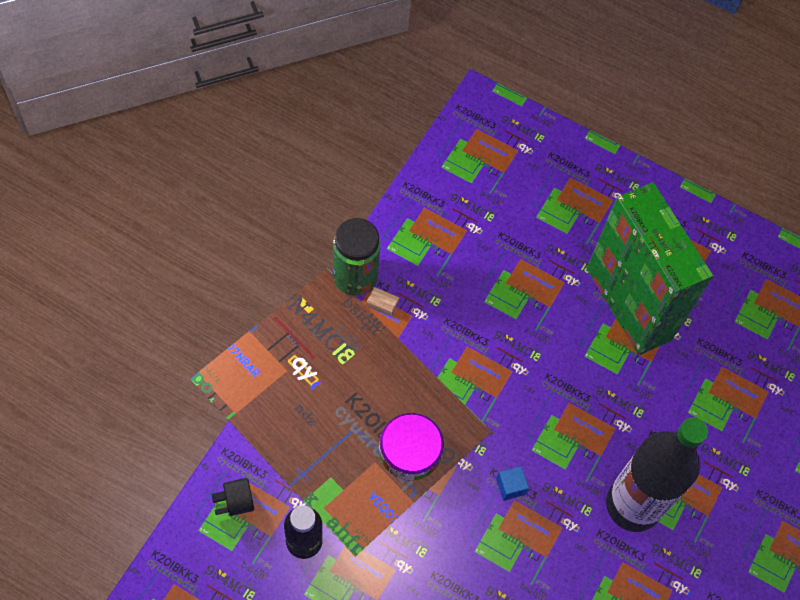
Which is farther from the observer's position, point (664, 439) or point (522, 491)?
point (522, 491)

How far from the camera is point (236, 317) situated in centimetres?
248.1

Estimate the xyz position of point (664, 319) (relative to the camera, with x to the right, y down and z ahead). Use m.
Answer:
(0.349, 0.026, 1.654)

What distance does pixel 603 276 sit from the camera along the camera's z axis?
69.44 inches

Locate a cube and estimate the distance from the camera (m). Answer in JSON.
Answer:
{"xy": [512, 483], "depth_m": 1.637}

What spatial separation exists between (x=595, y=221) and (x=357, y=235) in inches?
15.20

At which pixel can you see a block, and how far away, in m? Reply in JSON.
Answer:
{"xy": [382, 301], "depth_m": 1.752}

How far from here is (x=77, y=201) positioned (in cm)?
257.1

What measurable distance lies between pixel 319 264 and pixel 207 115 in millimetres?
428

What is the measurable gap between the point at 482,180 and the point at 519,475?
18.33 inches

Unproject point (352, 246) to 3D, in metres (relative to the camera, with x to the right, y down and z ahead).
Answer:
(-0.063, -0.071, 1.666)

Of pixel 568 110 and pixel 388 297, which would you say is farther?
pixel 568 110

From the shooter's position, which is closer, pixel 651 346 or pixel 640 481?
pixel 640 481

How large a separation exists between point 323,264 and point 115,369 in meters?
0.461

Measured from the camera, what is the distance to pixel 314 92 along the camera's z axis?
2714 mm

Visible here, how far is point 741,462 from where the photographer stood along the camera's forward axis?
5.577 feet

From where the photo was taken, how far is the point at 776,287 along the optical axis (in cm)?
181.6

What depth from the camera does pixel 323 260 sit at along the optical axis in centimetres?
254.4

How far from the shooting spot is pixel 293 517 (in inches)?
59.80
